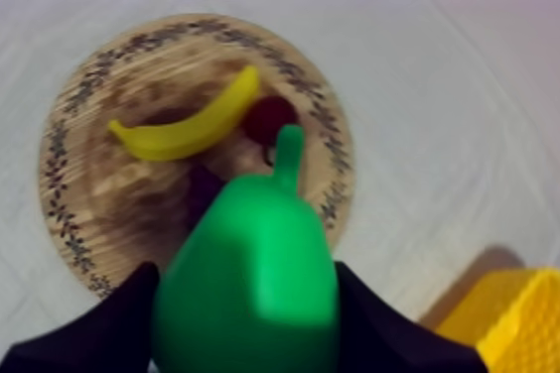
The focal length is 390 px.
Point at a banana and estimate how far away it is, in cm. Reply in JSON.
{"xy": [171, 141], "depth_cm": 32.5}
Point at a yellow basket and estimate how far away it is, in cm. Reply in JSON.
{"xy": [518, 330], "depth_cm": 40.2}
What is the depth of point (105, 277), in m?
0.33
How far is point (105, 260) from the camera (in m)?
0.34
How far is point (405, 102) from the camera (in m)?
0.40
